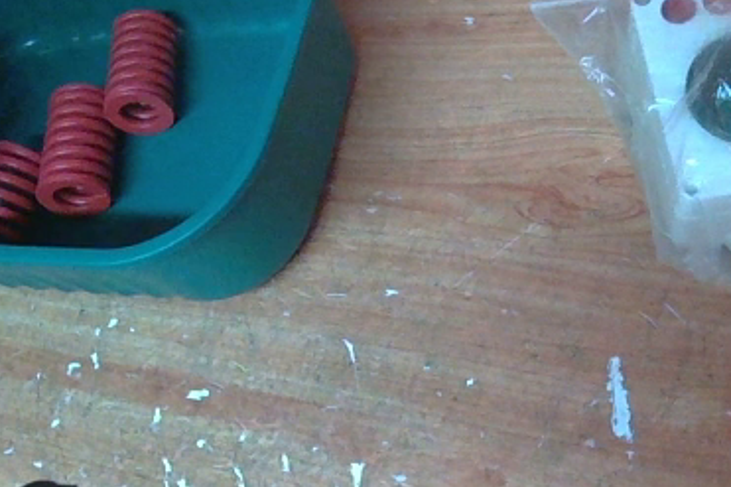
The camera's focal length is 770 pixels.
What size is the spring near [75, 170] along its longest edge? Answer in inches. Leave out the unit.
2.3
